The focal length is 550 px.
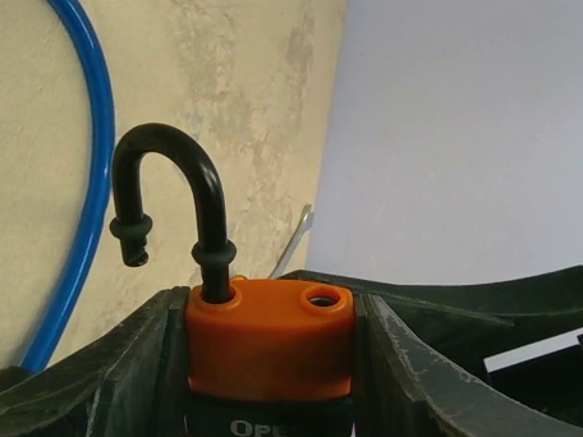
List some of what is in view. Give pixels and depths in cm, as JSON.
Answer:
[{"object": "small orange padlock", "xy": [270, 350], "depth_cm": 12.6}]

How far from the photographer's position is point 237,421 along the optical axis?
13.1 centimetres

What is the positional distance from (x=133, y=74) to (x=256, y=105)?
0.633 ft

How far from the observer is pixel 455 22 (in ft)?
2.466

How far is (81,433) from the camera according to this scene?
0.068 metres

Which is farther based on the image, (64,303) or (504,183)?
(504,183)

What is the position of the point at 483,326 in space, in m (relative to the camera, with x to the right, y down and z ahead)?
(0.068, 0.038, 0.194)

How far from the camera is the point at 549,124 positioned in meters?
0.702

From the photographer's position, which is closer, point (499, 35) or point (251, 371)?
point (251, 371)

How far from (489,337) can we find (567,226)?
1.850ft

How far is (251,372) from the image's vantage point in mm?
128

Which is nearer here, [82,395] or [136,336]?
[82,395]

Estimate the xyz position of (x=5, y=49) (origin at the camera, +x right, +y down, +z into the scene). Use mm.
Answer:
(-135, -80, 260)

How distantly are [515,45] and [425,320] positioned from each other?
64.5 cm

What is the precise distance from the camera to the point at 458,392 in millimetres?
80

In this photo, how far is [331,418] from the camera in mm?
132

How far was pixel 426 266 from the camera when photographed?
2.445 feet

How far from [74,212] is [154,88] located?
10.5cm
